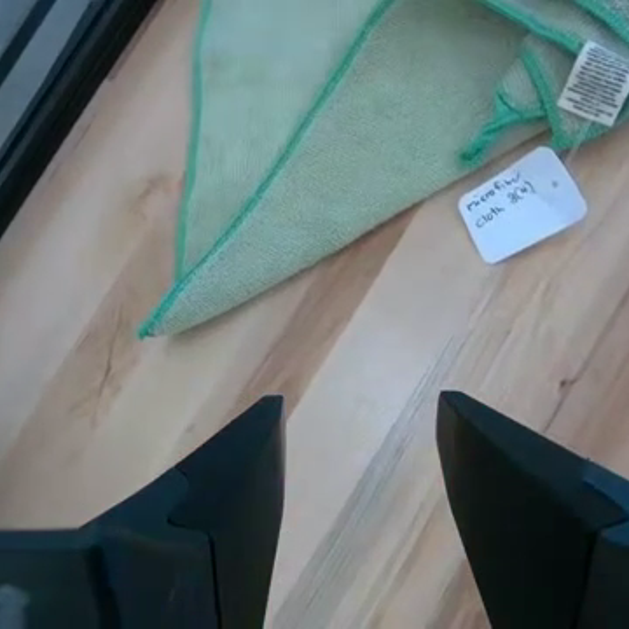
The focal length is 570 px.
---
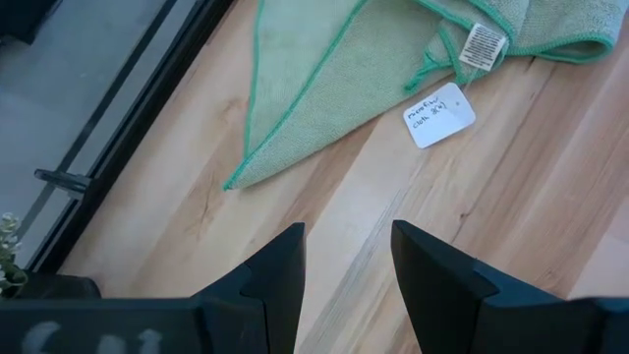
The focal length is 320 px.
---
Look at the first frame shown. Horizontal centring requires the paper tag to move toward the left.
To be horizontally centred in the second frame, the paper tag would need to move left.
